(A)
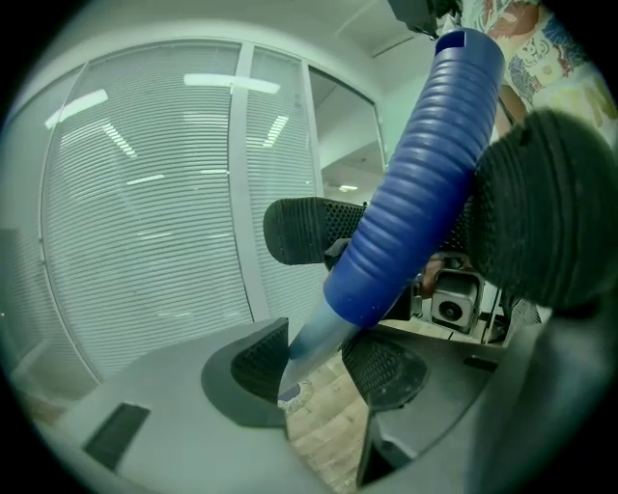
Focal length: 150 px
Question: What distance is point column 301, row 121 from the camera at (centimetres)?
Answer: 78.8 cm.

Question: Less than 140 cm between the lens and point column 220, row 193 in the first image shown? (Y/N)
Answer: Y.

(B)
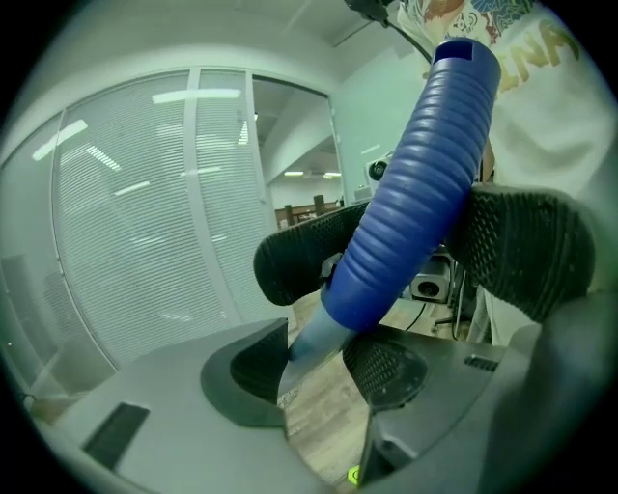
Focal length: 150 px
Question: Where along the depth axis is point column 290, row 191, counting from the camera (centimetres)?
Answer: 486.8 cm.

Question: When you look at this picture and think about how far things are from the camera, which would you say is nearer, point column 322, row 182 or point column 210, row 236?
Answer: Point column 210, row 236.

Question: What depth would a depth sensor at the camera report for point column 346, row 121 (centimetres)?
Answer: 126.7 cm.

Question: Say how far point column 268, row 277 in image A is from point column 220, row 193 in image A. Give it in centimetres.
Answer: 49.7 cm.

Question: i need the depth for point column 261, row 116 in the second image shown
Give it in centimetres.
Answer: 275.6 cm.

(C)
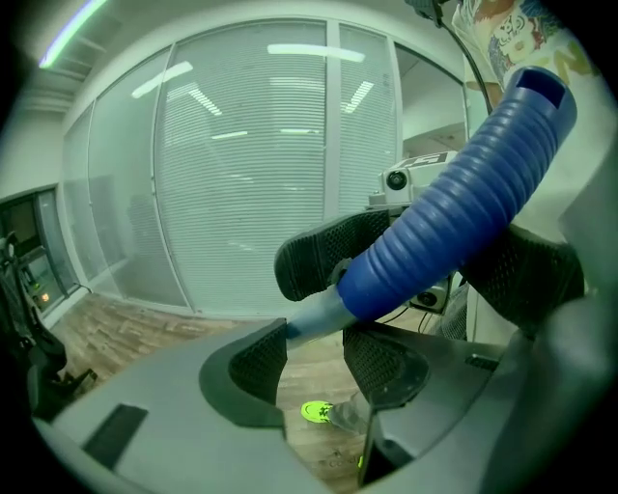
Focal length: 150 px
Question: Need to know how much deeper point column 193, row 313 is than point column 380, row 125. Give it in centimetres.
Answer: 35.7 cm.

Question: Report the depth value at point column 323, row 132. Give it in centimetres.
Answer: 75.6 cm.

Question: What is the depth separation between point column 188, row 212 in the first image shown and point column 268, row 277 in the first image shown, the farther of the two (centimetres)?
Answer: 23.5 cm.

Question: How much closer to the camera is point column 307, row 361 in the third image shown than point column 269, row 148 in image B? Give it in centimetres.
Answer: 303.2 cm.

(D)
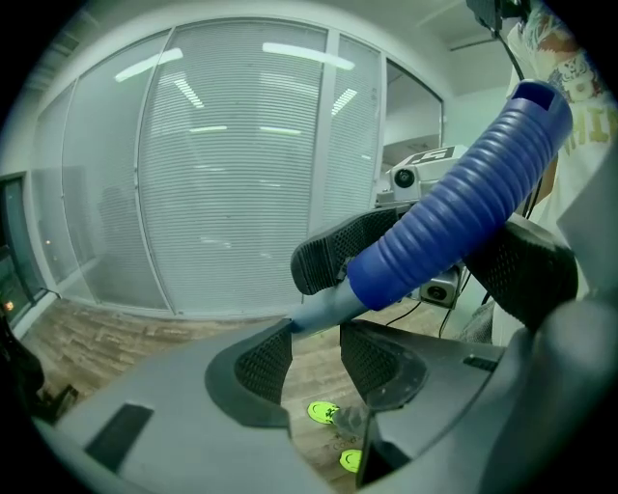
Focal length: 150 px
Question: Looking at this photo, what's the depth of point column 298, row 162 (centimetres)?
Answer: 87.3 cm.

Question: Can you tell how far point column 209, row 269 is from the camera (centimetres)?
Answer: 95.2 cm.

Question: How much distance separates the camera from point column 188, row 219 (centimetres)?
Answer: 79.4 cm.

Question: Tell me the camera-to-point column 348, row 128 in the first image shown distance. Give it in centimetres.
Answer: 214.3 cm.

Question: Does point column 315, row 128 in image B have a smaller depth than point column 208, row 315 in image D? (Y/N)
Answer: N.

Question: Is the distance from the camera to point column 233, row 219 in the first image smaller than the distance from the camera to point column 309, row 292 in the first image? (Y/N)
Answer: Y.

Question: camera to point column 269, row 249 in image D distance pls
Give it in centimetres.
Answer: 103.4 cm.

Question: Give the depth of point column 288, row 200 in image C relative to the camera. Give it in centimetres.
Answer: 88.4 cm.

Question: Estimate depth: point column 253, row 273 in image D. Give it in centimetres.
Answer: 106.7 cm.

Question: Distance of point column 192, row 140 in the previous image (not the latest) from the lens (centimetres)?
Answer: 65.7 cm.

